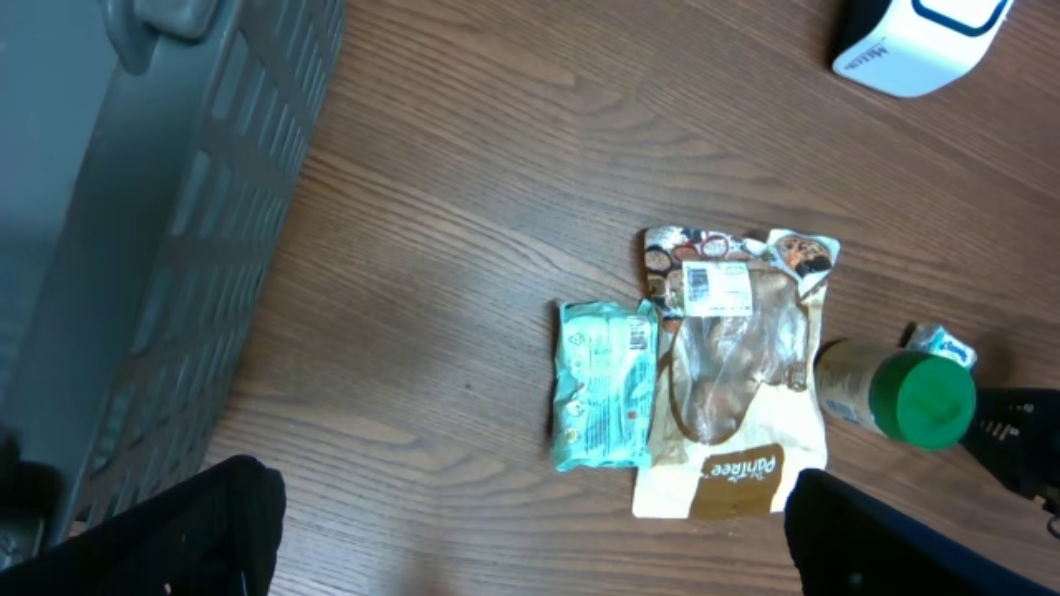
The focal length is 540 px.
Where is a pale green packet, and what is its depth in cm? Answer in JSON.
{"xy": [608, 333], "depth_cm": 38.2}
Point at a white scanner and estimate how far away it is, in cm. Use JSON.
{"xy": [915, 42], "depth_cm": 37.9}
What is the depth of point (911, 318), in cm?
46.1
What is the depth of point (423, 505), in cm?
38.8
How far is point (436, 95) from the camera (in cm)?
37.3
